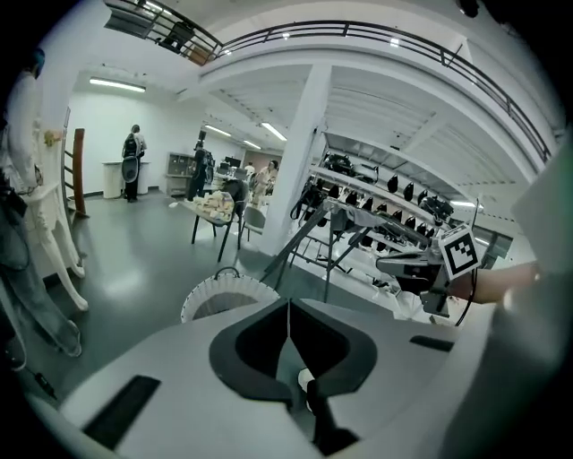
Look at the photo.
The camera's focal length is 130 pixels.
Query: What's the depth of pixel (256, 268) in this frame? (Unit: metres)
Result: 1.40 metres
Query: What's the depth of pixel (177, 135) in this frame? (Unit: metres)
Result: 2.61 metres
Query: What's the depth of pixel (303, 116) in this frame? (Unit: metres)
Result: 1.13 metres
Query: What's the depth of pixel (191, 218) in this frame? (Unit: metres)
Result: 2.00 metres
